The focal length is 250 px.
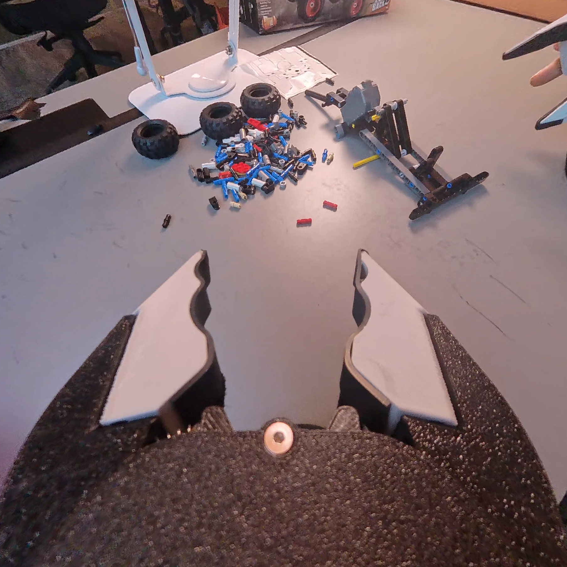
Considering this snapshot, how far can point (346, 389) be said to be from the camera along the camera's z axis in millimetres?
79

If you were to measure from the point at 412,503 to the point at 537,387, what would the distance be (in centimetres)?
20.9

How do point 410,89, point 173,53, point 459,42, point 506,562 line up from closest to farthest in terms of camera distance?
point 506,562
point 410,89
point 459,42
point 173,53

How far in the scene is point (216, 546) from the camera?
0.040 metres

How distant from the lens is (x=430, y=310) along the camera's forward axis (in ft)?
0.687

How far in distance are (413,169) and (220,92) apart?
1.011ft

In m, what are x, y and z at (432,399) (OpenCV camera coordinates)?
(0.038, 0.029, 0.064)

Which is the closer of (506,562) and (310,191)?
(506,562)

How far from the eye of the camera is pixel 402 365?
0.072 metres

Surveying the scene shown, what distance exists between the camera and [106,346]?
7.8cm

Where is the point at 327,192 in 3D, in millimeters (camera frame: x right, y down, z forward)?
(50, -102, 280)

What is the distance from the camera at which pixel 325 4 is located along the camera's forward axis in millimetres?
460

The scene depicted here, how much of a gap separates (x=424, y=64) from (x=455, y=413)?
0.535 m

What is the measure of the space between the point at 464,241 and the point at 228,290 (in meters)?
0.229

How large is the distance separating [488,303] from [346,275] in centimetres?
11.8

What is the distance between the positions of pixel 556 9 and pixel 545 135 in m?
0.340

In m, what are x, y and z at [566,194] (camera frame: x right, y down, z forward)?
(0.293, -0.093, 0.255)

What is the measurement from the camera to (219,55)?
442mm

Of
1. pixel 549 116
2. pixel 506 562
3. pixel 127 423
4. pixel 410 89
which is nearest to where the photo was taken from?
pixel 506 562

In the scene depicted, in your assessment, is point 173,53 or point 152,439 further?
point 173,53

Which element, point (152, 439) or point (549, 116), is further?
point (549, 116)

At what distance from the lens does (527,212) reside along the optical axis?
0.249m

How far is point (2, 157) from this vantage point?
346mm
